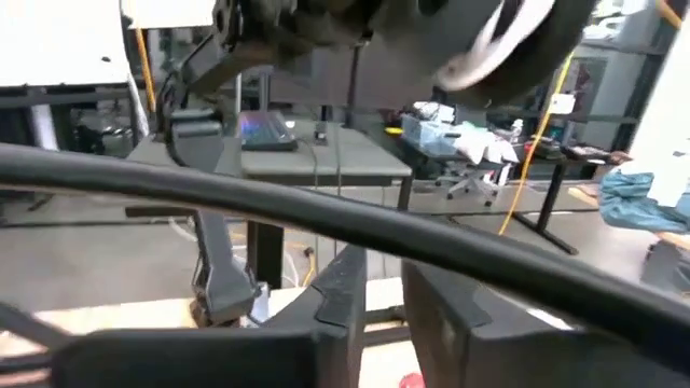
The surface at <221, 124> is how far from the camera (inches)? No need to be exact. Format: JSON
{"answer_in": 20}

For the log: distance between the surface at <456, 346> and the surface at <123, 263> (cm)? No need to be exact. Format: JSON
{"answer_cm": 238}

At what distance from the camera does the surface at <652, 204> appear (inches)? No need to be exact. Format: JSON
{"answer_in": 53}

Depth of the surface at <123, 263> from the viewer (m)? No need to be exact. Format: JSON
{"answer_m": 1.99}

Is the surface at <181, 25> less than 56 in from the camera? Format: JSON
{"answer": false}

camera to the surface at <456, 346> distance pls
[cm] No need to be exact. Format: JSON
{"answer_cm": 6}

